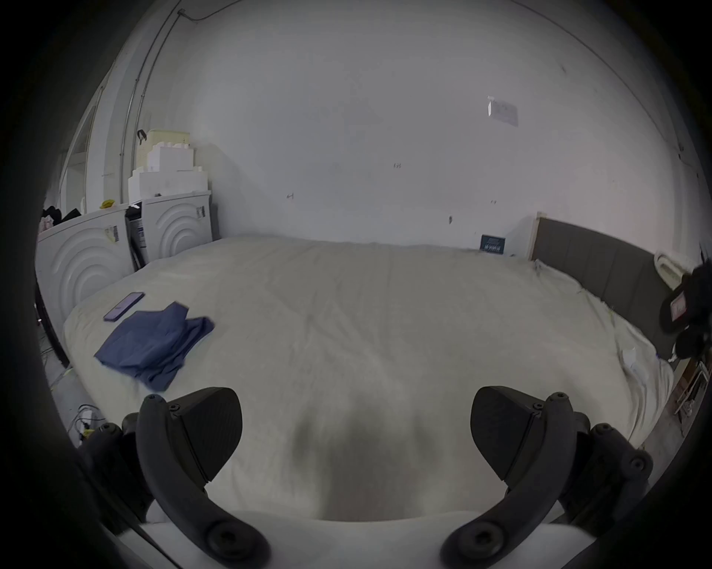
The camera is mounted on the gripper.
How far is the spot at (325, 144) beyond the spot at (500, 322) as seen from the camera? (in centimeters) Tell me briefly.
By about 62.8 centimetres.
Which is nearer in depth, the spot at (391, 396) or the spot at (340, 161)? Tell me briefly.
The spot at (391, 396) is closer to the camera.
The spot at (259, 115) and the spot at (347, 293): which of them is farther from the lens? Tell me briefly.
The spot at (259, 115).
